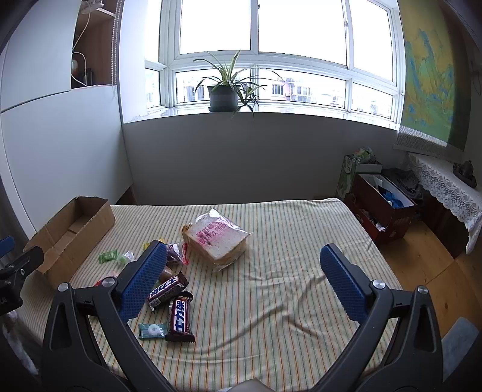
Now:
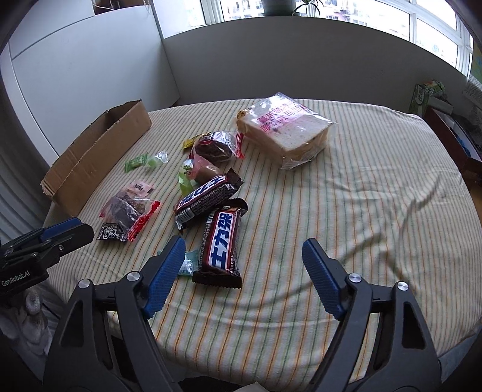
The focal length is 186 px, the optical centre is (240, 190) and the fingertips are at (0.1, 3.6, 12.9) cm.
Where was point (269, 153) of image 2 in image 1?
[205, 258]
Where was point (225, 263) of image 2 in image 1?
[184, 329]
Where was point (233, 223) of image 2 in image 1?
[185, 306]
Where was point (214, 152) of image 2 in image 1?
[168, 258]
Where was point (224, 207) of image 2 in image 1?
[178, 296]
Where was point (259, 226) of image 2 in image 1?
[201, 308]
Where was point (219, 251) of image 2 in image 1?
[179, 322]
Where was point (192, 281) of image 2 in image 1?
[165, 340]
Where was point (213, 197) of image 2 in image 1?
[171, 291]
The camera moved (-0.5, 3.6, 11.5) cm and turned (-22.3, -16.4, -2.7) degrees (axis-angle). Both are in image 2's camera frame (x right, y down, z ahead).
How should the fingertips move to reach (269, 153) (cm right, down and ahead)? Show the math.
Same point in image 1: (205, 258)
Lens distortion: too large to triangulate
Depth ≈ 21.4 cm
Right of the camera ≈ 3.4 cm
Down from the camera ≈ -4.4 cm
From the fingertips = (right, down, depth) - fingertips = (3.4, -4.4, 21.4) - (0.1, 3.6, 12.9) = (3.3, -8.0, 8.5) cm
Between the fingers? no
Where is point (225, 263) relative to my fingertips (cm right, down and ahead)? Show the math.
Same point in image 1: (184, 329)
Lens distortion: too large to triangulate
Depth ≈ 12.9 cm
Right of the camera ≈ -1.1 cm
Down from the camera ≈ 5.4 cm
From the fingertips = (right, down, depth) - fingertips = (-1.1, 5.4, 12.9) - (0.1, 3.6, 12.9) = (-1.2, 1.8, 0.0) cm
Between the fingers? maybe
